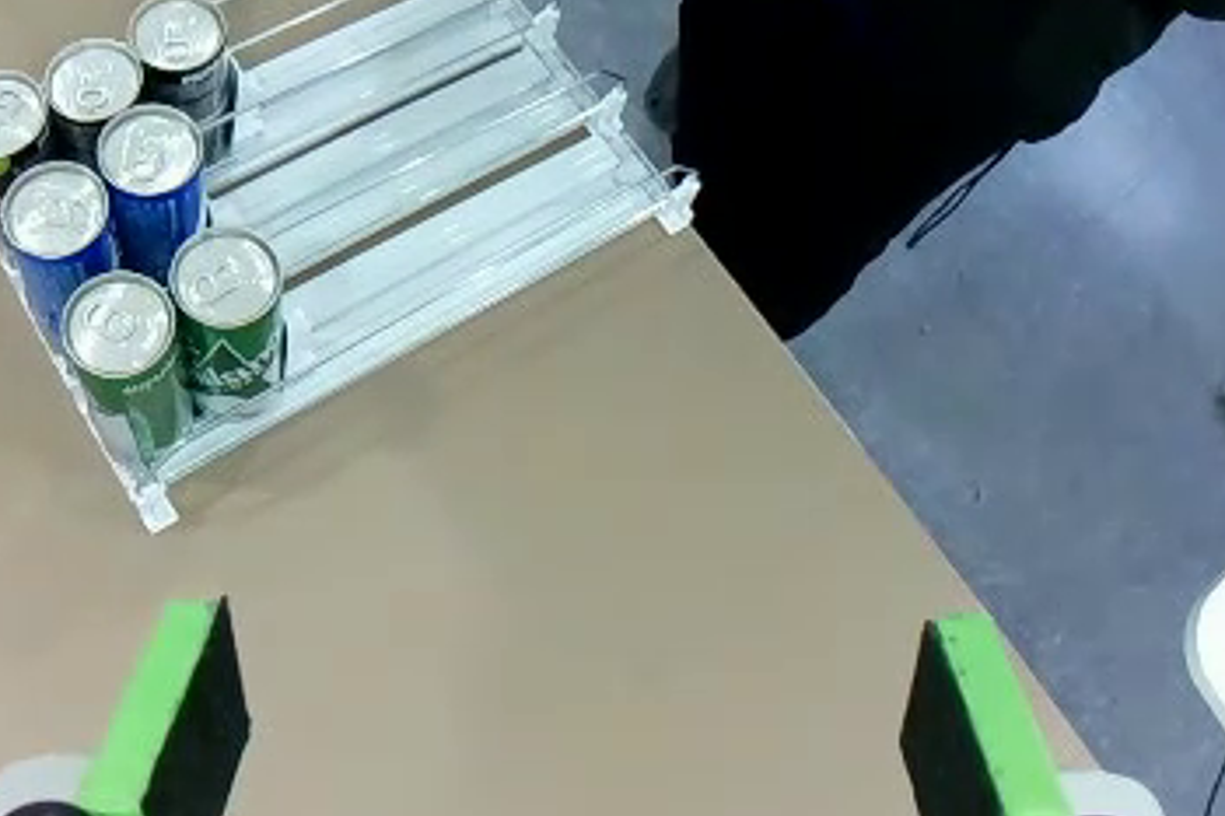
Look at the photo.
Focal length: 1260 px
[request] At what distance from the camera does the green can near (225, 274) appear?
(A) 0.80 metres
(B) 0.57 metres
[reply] (B) 0.57 metres
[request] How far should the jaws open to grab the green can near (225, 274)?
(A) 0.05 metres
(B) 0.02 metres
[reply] (A) 0.05 metres
